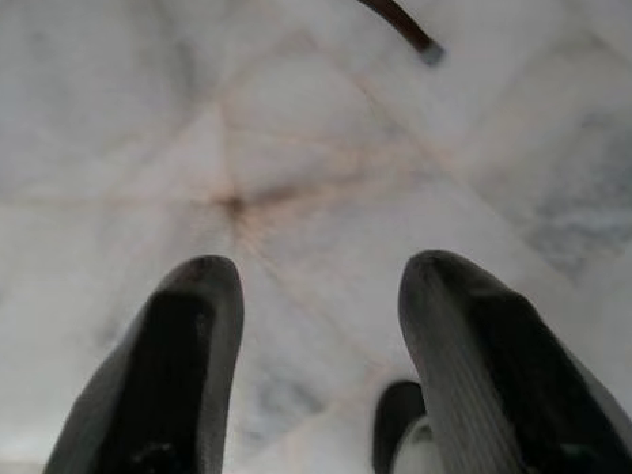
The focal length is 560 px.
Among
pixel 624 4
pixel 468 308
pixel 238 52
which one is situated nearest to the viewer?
pixel 468 308

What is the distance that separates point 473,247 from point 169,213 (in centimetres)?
36.0

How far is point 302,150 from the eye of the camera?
67.0cm

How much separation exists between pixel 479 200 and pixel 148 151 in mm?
406

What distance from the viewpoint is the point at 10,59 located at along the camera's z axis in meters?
0.745

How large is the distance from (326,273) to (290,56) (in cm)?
28.0

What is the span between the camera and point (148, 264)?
25.54 inches

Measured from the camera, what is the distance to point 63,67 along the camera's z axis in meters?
0.741

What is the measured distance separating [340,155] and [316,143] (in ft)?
0.109

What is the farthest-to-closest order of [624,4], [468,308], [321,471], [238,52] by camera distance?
[624,4] > [238,52] > [321,471] > [468,308]

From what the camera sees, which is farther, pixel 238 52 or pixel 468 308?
pixel 238 52

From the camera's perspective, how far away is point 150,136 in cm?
69.0

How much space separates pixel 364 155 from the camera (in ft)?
2.190

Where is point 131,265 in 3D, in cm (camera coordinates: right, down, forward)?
(-22.0, 3.4, 64.9)

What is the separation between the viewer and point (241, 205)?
65.9 centimetres

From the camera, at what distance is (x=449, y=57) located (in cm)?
71.4

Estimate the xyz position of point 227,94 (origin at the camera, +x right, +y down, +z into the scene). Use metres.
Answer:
(-0.112, -0.181, 0.693)

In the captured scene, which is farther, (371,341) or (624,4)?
(624,4)

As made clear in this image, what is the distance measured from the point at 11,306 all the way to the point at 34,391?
107 millimetres

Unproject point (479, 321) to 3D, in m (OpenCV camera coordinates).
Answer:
(0.020, 0.011, 0.071)

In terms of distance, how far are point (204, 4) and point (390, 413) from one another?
1.884ft

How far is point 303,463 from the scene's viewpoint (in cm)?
60.2
